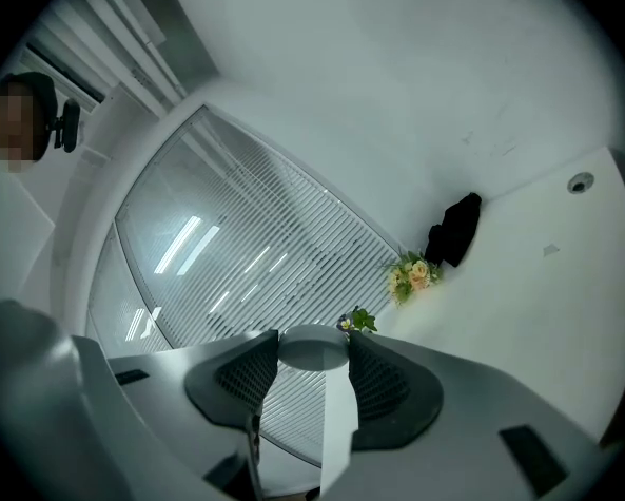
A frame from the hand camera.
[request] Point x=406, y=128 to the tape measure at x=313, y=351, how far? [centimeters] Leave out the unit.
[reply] 66.3
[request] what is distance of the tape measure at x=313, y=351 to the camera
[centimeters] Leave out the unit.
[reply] 9.7
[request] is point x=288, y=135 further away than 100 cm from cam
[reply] No
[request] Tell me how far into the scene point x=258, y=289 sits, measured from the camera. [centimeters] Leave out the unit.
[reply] 62.0
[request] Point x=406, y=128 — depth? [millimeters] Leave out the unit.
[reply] 417
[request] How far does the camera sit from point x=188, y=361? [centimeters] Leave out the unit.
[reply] 4.2
